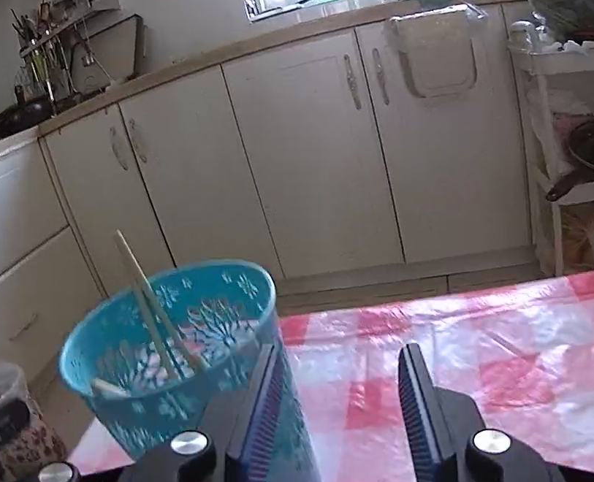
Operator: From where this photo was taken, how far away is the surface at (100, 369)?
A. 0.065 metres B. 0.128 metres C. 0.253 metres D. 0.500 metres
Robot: C
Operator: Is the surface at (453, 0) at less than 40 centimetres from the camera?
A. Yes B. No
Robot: B
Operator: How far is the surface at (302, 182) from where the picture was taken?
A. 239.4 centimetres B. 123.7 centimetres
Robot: B
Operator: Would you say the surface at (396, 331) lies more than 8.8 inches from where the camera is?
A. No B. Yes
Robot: B
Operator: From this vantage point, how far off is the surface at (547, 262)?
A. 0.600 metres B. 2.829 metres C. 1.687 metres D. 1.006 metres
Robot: D
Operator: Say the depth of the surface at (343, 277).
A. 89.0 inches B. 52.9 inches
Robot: B
